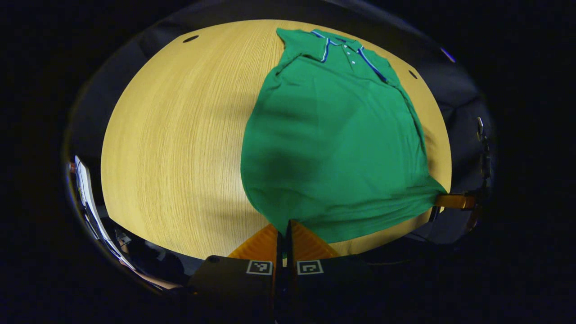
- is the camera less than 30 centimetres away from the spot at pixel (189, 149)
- Yes
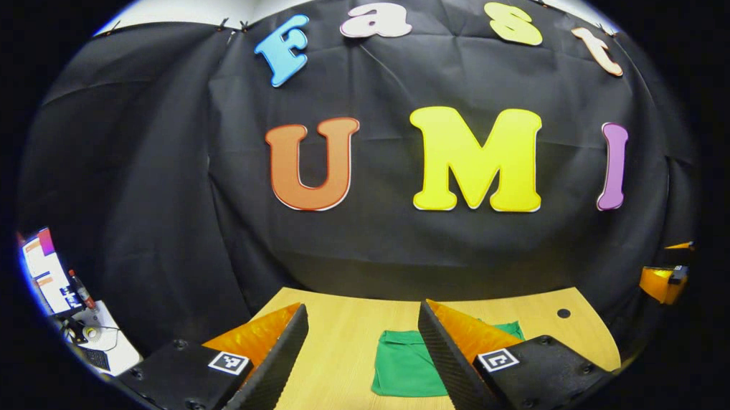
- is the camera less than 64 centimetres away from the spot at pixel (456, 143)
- Yes
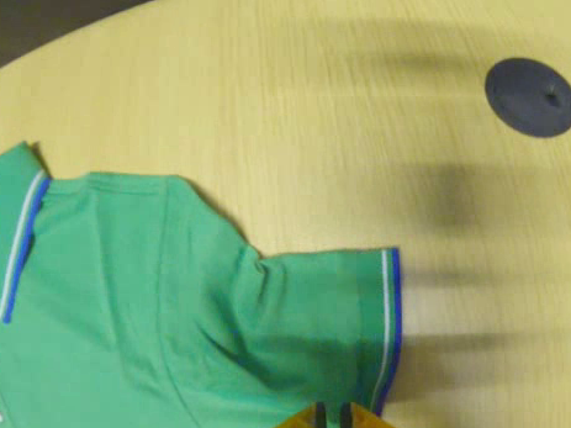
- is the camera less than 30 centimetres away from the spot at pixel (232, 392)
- Yes
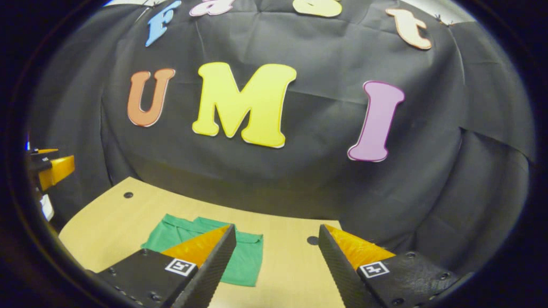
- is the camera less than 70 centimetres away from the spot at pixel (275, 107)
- Yes
